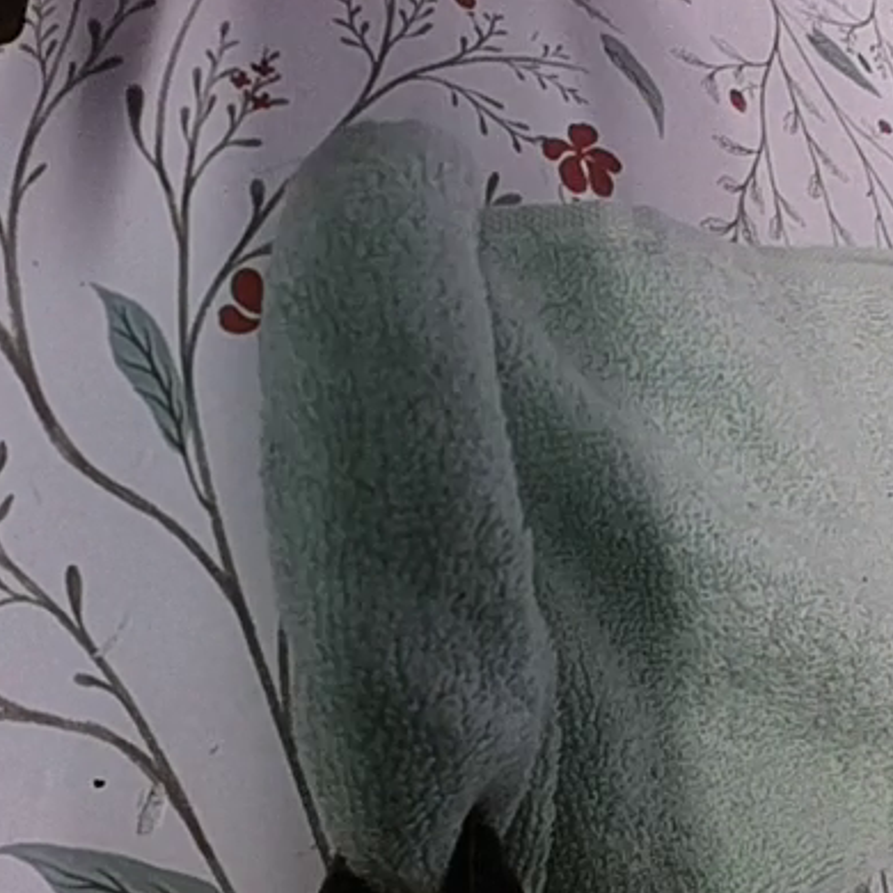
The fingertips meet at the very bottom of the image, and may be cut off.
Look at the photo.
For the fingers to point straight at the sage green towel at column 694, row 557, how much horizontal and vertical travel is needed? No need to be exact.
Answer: 46mm to the right, 20mm up
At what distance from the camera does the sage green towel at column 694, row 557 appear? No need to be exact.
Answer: approximately 123mm
